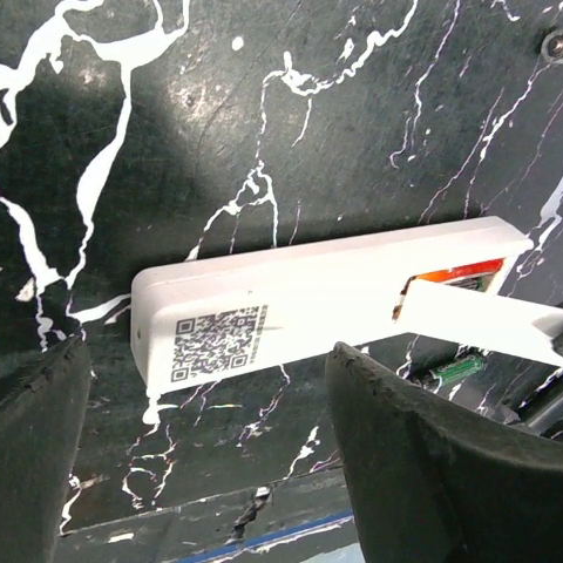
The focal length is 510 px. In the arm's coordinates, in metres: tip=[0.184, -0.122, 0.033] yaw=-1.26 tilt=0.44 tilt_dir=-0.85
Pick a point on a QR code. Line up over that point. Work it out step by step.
QR code: pixel (217, 339)
Where the gripper would land: (205, 346)
Gap right in the image ≈ 0.004 m
Gap up in the image ≈ 0.002 m
Image right, in the arm's axes = (cos(yaw), sin(yaw)) = (cos(-1.26), sin(-1.26)) = (0.306, -0.952)
Image up, in the arm's axes = (-sin(yaw), cos(yaw)) = (0.952, 0.306)
Move = gap right * image right + gap up * image up = 0.004 * (0.306, -0.952) + 0.002 * (0.952, 0.306) = (0.003, -0.003) m
Goal = tip + move = (0.184, -0.122) + (0.003, -0.003) = (0.187, -0.125) m
Distance to move = sqrt(0.003^2 + (-0.003)^2) = 0.004 m
Lined up before moving (within 0.02 m)? 0.004 < 0.02, so yes
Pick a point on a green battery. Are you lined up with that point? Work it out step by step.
Green battery: pixel (466, 366)
Where the gripper would land: (205, 346)
Gap right in the image ≈ 0.153 m
Gap up in the image ≈ -0.093 m
Image right, in the arm's axes = (cos(yaw), sin(yaw)) = (cos(-1.26), sin(-1.26)) = (0.306, -0.952)
Image up, in the arm's axes = (-sin(yaw), cos(yaw)) = (0.952, 0.306)
Move = gap right * image right + gap up * image up = 0.153 * (0.306, -0.952) + (-0.093) * (0.952, 0.306) = (-0.042, -0.174) m
Goal = tip + move = (0.184, -0.122) + (-0.042, -0.174) = (0.142, -0.296) m
Distance to move = sqrt((-0.042)^2 + (-0.174)^2) = 0.179 m
Lined up (within 0.02 m)? 0.179 >= 0.02, so no
